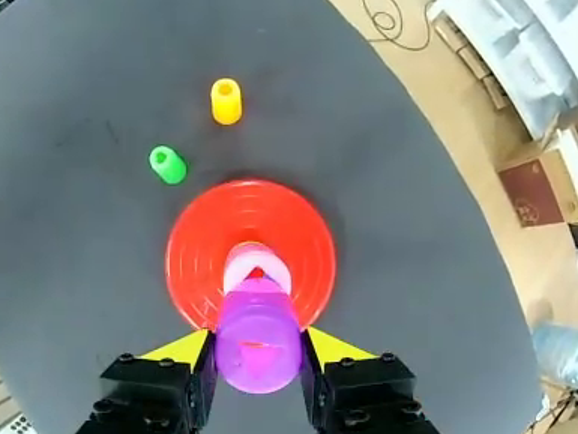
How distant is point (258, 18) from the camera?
354mm

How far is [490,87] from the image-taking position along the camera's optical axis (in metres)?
1.250

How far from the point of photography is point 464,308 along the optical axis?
1.160ft

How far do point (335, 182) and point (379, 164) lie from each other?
0.192 feet

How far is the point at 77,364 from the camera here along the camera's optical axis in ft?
0.939

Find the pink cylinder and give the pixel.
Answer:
[252, 268]

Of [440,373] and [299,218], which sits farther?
[440,373]

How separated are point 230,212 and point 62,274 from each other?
215 millimetres

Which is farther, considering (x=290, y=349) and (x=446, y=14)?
(x=446, y=14)

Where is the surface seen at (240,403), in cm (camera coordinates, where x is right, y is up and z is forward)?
(-5.1, -20.8, 30.9)

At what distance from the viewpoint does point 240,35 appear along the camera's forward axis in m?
0.349

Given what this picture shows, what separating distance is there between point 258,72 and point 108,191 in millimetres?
220

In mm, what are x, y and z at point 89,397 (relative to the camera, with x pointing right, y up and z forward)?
(-239, -221, 284)

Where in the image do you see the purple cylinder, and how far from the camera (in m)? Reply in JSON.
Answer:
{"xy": [260, 341], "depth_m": 0.118}

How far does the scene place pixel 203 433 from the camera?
0.299 metres

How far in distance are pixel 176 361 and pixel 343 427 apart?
2.33 inches

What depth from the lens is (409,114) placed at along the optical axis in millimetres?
366

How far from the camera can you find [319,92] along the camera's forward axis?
1.159 feet

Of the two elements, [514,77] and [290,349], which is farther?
[514,77]
